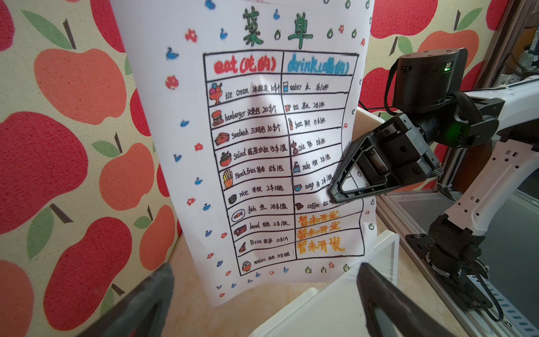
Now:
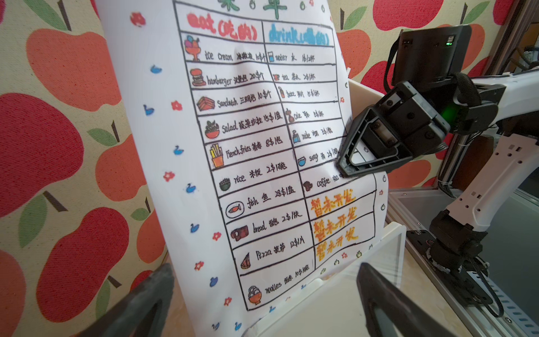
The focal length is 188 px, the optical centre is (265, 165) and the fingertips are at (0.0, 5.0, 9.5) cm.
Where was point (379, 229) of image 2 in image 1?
[369, 242]
